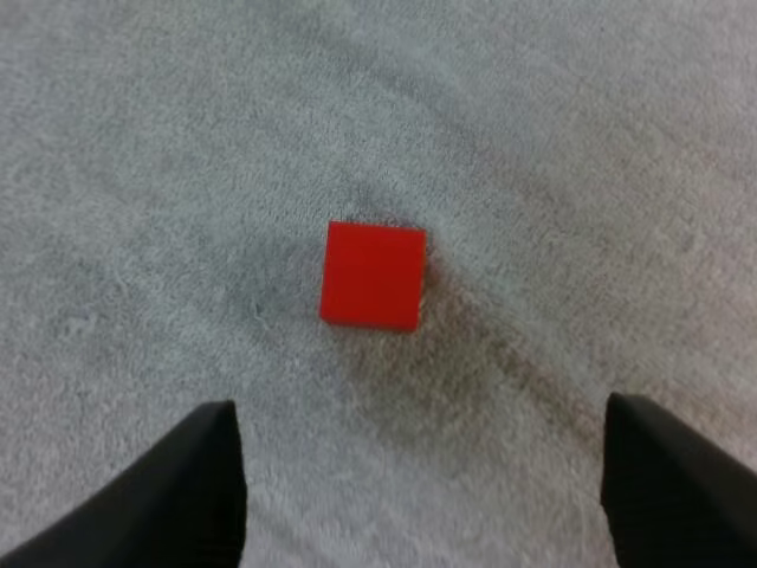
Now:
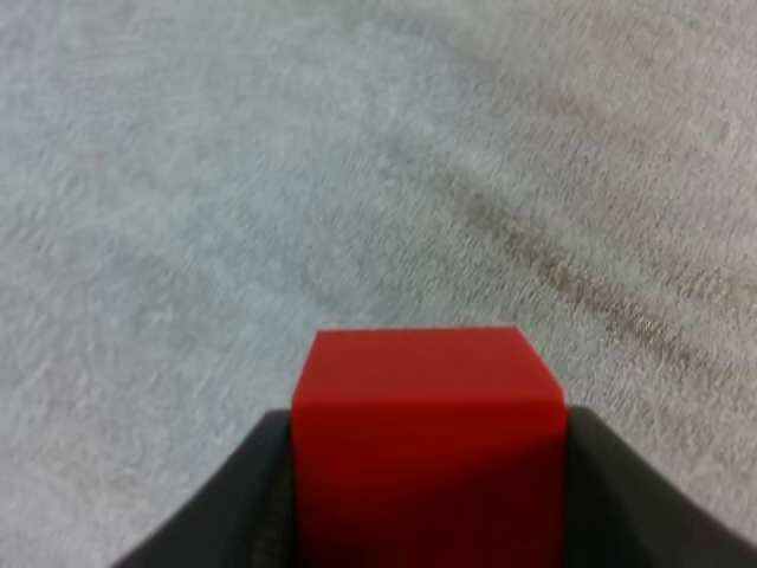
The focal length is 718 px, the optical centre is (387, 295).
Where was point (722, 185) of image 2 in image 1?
[680, 296]
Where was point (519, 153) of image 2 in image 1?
[487, 227]
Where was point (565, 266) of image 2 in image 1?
[515, 349]
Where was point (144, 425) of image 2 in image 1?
[38, 438]
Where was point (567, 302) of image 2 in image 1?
[511, 386]
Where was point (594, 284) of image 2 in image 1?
[541, 372]
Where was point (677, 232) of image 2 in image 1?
[629, 334]
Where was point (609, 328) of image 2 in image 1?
[550, 421]
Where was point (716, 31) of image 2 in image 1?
[693, 146]
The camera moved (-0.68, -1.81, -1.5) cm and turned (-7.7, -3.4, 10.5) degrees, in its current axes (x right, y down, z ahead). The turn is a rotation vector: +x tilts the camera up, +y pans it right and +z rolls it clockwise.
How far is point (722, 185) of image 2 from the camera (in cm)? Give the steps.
Same point in image 1: (680, 296)
Lens distortion: small
Corrected for the turn = (680, 296) rotated by (7.7, 3.4, -10.5) degrees = (721, 138)
Disparity in y = 138 - 185 = -47 px
Pixels from centre = 138 - 295 = -157 px
Depth = (focal length × move down - pixels from centre × move ahead) / disparity = (718 × (-1.81) - (-157) × (-1.5)) / (-47) = (-1299.58 - 235.5) / (-47) = -1535.08 / (-47) = 32.7 cm
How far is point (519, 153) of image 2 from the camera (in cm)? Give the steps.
Same point in image 1: (487, 227)
Lens distortion: small
Corrected for the turn = (487, 227) rotated by (7.7, 3.4, -10.5) degrees = (510, 105)
Disparity in y = 105 - 153 = -48 px
Pixels from centre = 105 - 295 = -190 px
Depth = (focal length × move down - pixels from centre × move ahead) / disparity = (718 × (-1.81) - (-190) × (-1.5)) / (-48) = (-1299.58 - 285) / (-48) = -1584.58 / (-48) = 33.0 cm
